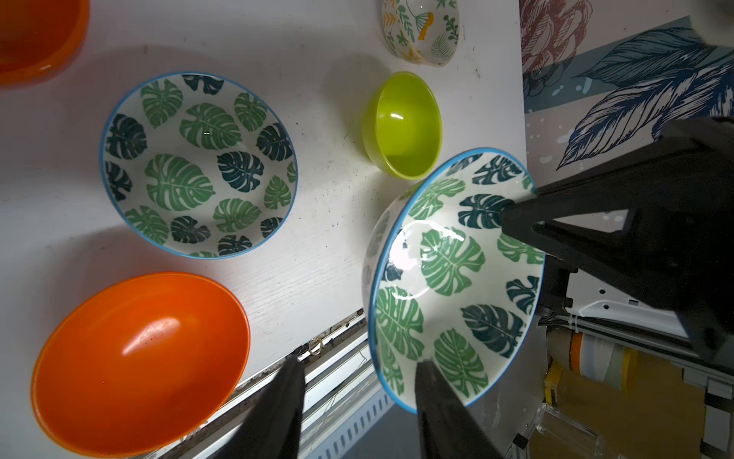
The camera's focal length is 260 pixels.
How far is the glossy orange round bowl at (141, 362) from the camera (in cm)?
17.3
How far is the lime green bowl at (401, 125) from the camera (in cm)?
30.2
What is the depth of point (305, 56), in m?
0.27
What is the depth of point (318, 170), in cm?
29.1
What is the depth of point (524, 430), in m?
0.69
